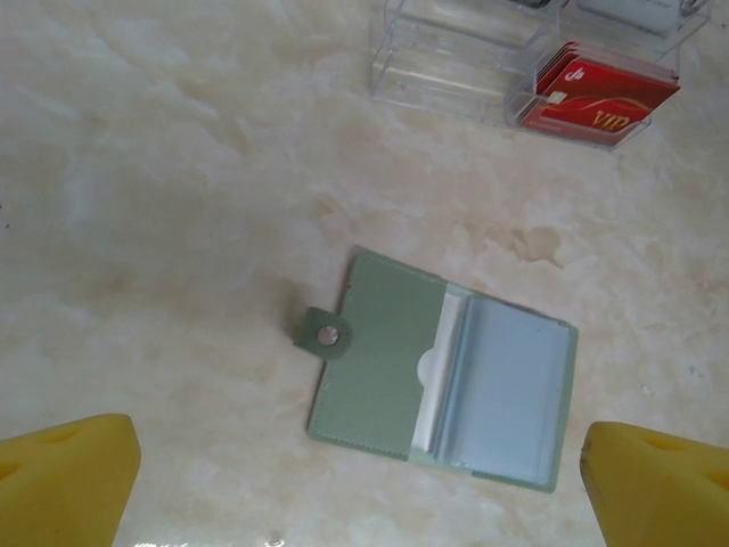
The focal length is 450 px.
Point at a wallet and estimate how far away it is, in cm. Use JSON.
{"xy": [449, 376], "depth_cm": 25.6}
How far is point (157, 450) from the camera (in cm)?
20.7
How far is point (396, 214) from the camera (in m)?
0.267
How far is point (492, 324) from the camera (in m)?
0.269
